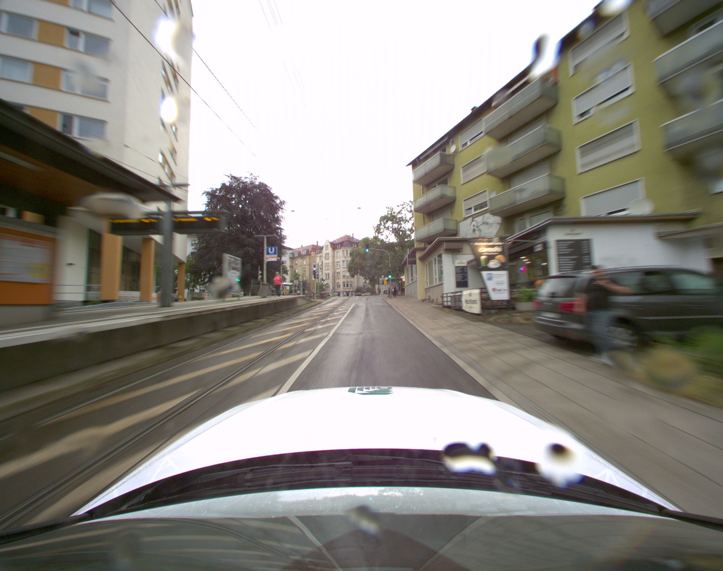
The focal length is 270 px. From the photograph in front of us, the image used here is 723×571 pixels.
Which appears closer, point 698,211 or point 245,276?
point 698,211

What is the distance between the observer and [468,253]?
18.3 m

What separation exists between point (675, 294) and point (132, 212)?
1473 centimetres

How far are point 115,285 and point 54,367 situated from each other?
50.2 ft

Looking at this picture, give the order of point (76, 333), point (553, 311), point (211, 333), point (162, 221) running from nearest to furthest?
point (76, 333), point (553, 311), point (211, 333), point (162, 221)

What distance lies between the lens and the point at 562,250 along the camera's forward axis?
11.2 meters

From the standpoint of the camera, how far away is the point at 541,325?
621 cm

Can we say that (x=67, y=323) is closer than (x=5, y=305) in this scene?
Yes

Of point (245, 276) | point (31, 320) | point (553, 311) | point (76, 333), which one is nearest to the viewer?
point (31, 320)

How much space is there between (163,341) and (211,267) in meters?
34.0

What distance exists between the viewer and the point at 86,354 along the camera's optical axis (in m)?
5.00

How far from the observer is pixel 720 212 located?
10.3 meters

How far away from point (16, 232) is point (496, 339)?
33.1 feet

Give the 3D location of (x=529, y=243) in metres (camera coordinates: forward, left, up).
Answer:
(13.12, -7.88, 1.95)

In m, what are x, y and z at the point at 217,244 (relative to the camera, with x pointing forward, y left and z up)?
(36.59, 20.14, 5.27)

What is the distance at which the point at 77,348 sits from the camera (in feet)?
15.8

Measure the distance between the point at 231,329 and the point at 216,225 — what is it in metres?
3.49

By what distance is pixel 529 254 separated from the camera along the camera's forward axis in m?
16.0

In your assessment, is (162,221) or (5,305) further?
(162,221)

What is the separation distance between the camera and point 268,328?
9.48 m

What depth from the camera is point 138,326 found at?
611 cm

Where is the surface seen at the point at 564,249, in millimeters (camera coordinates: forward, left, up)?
(11167, -8184, 1414)

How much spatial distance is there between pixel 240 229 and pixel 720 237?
136 ft
